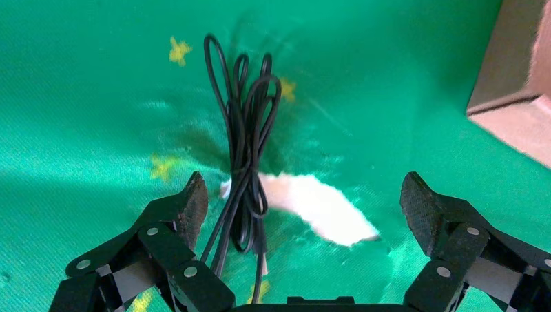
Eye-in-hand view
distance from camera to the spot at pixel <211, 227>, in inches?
The depth is 7.0 in.
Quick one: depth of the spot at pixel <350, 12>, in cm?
21.4 cm, roughly.
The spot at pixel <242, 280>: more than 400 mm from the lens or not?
nope
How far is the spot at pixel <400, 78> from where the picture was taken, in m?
Somewhere near 0.221 m.
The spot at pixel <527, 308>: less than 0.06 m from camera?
nope
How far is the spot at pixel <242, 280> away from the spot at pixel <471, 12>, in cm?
It comes to 27.5 cm.
